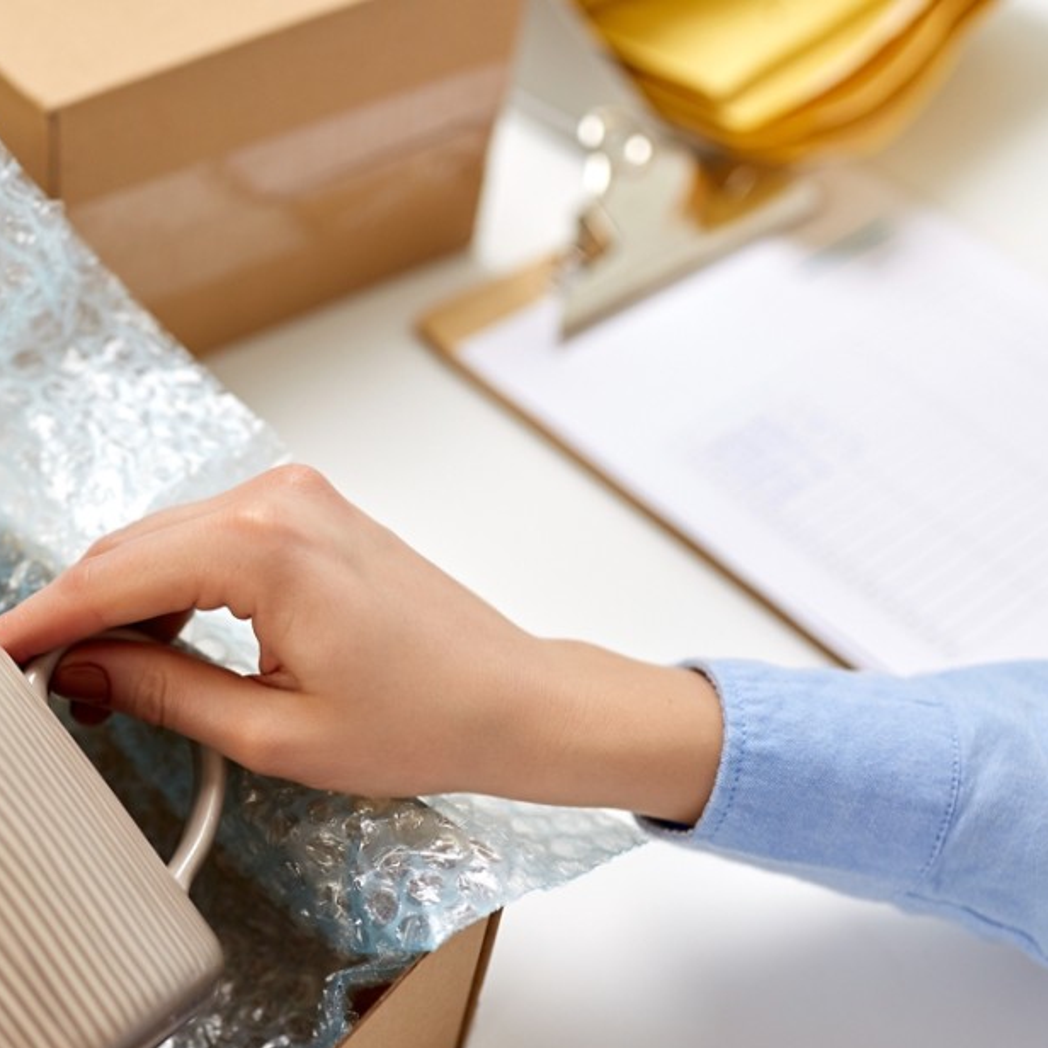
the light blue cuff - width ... 62 millimeters
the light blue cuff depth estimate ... 640 millimeters
